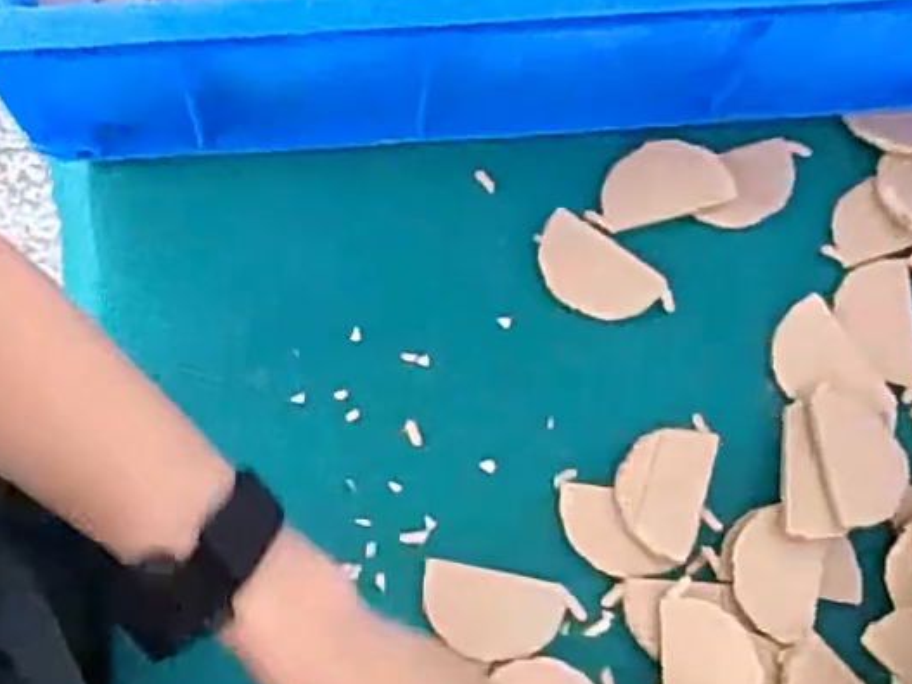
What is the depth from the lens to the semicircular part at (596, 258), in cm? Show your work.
Opposite edges: (546, 221), (669, 310)
True size across the line of sight: about 8.2 cm
Apparent size = sqrt((669 - 546)^2 + (310 - 221)^2) = 152 px
Focal length: about 990 px
Depth = focal length * true size / apparent size = 990 * 8.2 / 152 = 53.4 cm
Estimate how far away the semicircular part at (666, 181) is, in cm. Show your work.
Opposite edges: (596, 216), (735, 183)
True size across the line of sight: about 7.8 cm
Apparent size = sqrt((735 - 596)^2 + (216 - 183)^2) = 143 px
Depth = focal length * true size / apparent size = 990 * 7.8 / 143 = 54.0 cm
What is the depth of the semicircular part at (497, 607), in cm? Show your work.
Opposite edges: (421, 593), (563, 624)
True size across the line of sight: about 7.1 cm
Apparent size = sqrt((563 - 421)^2 + (624 - 593)^2) = 145 px
Depth = focal length * true size / apparent size = 990 * 7.1 / 145 = 48.5 cm
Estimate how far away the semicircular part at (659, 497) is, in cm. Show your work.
Opposite edges: (671, 428), (672, 566)
True size across the line of sight: about 7.0 cm
Apparent size = sqrt((672 - 671)^2 + (566 - 428)^2) = 138 px
Depth = focal length * true size / apparent size = 990 * 7.0 / 138 = 50.2 cm
